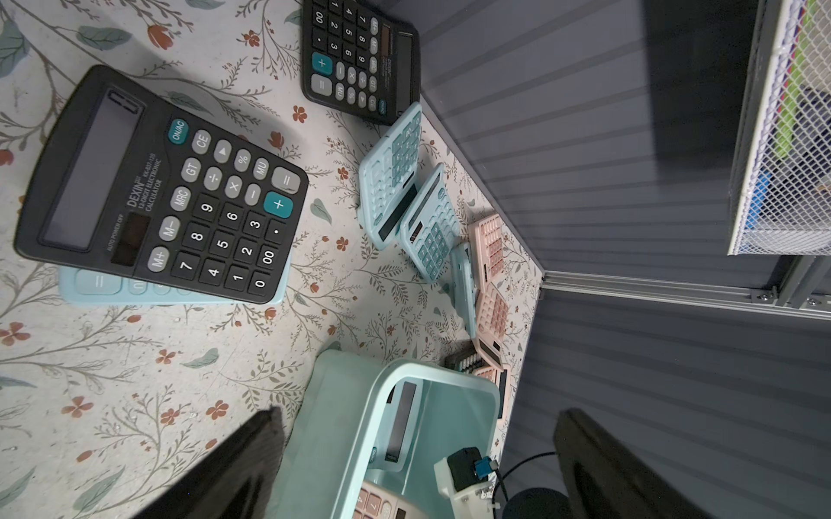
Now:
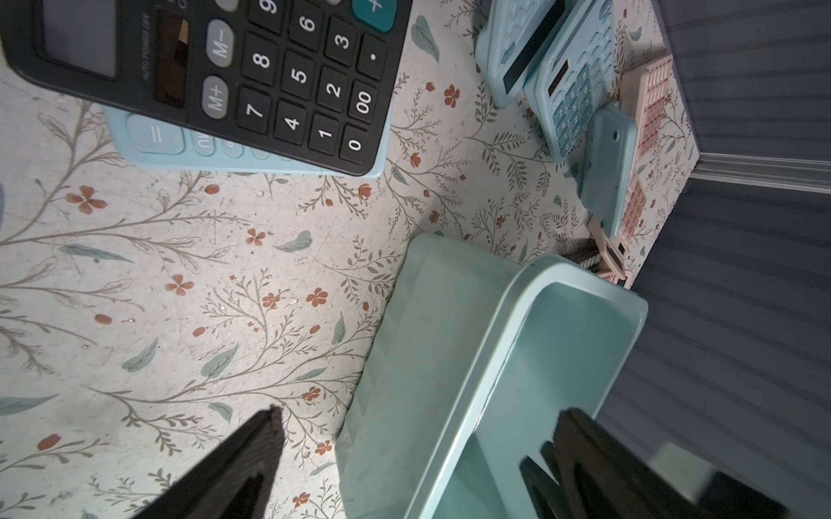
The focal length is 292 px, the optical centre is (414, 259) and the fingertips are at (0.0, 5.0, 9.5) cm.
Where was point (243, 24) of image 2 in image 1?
[188, 218]
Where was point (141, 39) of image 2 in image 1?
[113, 228]
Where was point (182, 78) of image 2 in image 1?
[136, 248]
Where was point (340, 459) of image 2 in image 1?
out of view
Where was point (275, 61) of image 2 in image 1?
[207, 236]
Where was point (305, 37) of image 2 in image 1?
[230, 223]
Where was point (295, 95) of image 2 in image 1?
[218, 255]
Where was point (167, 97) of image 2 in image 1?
[121, 260]
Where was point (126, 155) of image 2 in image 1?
[66, 296]
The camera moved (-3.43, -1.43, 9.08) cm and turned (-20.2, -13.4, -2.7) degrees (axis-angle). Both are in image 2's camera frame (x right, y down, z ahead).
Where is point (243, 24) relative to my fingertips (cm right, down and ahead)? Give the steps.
In image 1: (188, 218)
Lens distortion: small, but non-square pixels can throw off triangulation
Depth by eye: about 13.1 cm
Right of the camera: about -7.7 cm
Down from the camera: about -9.9 cm
Offset = (right, down, depth) - fingertips = (-7.7, -9.9, 13.1) - (0.0, 5.0, 9.5) = (-7.7, -14.9, 3.6) cm
Between the fingers? no
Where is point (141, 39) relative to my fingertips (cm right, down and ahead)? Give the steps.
In image 1: (113, 228)
Lens distortion: small, but non-square pixels can throw off triangulation
Depth by eye: about 12.0 cm
Right of the camera: about -11.2 cm
Down from the camera: about -8.5 cm
Offset = (right, down, depth) - fingertips = (-11.2, -8.5, 12.0) - (0.0, 5.0, 9.5) = (-11.2, -13.5, 2.5) cm
Between the fingers? no
